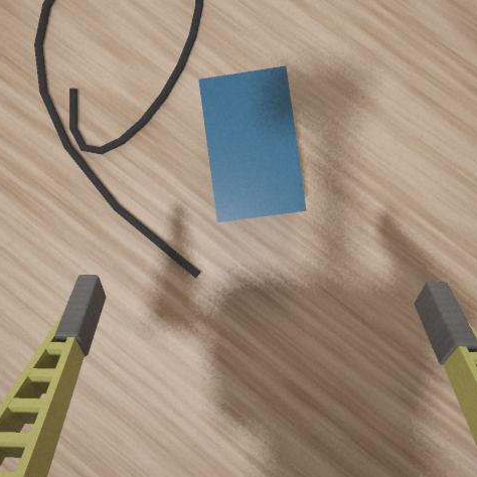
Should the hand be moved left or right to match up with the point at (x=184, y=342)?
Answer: left
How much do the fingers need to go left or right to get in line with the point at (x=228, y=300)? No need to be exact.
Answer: 1 centimetre to the left
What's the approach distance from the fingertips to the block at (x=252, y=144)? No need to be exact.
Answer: approximately 8 centimetres
